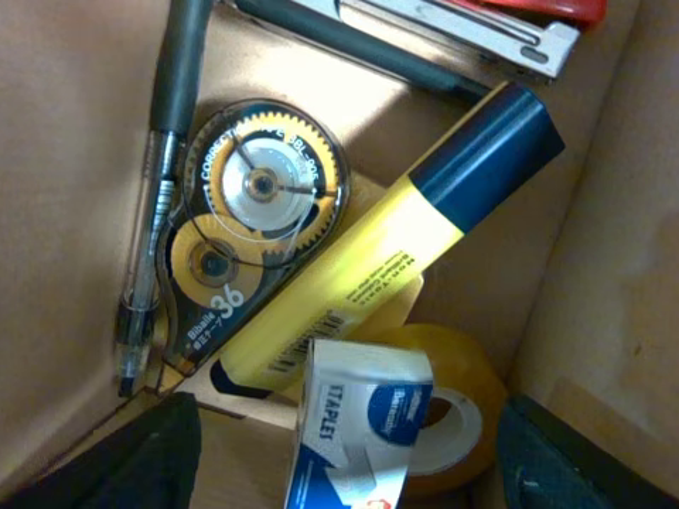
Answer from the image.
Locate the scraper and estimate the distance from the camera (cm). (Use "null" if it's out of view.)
null
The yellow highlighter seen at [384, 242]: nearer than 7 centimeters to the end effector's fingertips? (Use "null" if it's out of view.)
Yes
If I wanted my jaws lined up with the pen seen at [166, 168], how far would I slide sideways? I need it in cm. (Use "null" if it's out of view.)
6 centimeters to the left
